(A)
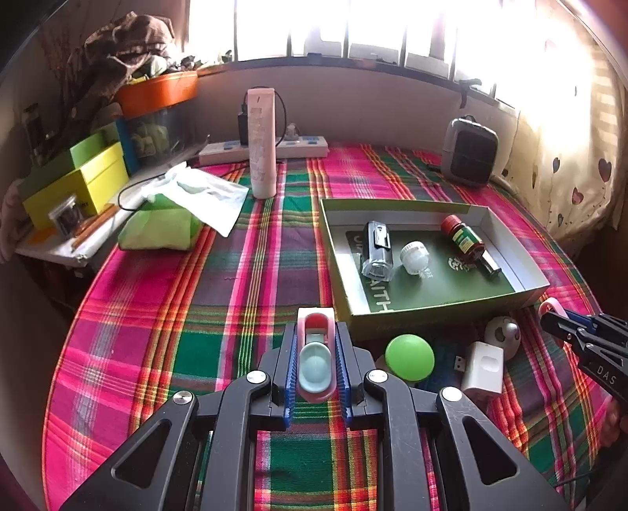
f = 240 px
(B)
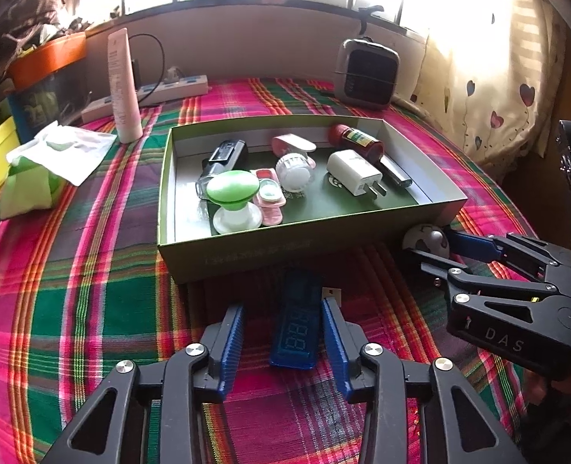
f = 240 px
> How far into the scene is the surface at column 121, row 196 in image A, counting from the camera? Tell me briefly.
About 0.34m from the camera.
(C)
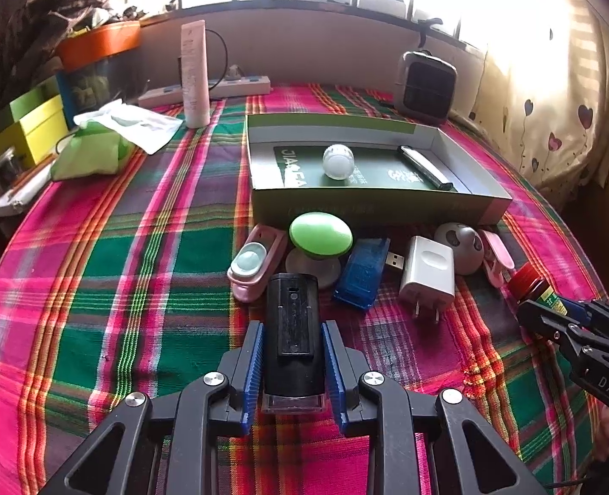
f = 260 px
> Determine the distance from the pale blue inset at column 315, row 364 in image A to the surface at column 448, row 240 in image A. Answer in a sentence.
That's roughly 0.24m.
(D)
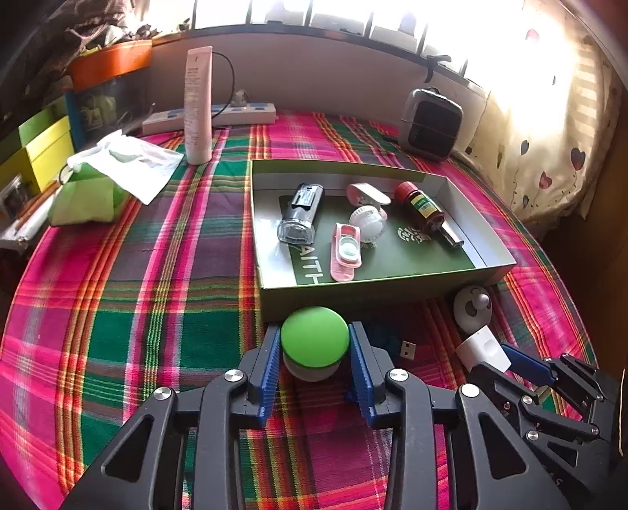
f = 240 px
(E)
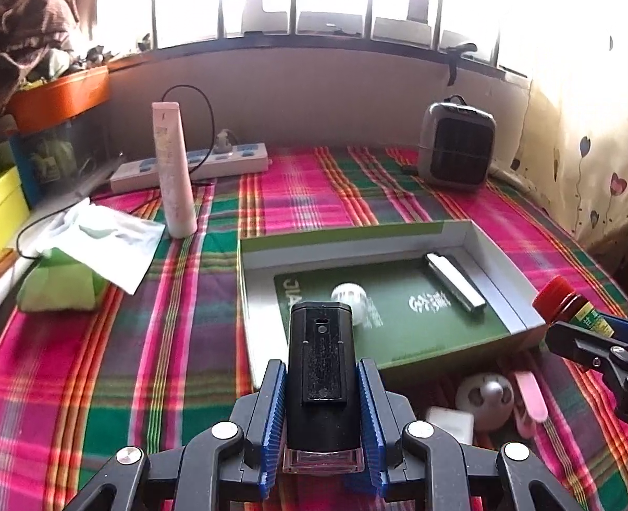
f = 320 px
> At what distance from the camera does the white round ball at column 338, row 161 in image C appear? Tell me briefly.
0.21m.
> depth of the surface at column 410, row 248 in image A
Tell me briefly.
Close to 0.21m.
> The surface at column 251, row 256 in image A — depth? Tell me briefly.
Roughly 0.23m.
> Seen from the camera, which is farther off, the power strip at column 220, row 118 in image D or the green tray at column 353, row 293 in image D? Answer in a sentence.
That's the power strip.
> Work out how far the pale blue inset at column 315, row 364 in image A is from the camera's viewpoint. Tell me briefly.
Somewhere near 0.10m.
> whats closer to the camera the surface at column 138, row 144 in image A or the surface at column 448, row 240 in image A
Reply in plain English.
Going with the surface at column 448, row 240 in image A.
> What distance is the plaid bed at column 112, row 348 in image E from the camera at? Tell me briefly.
0.21m from the camera.
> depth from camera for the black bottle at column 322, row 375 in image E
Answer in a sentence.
It's about 0.10m away.
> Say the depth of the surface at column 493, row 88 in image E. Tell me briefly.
Close to 0.54m.
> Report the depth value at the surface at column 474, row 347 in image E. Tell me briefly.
0.19m.
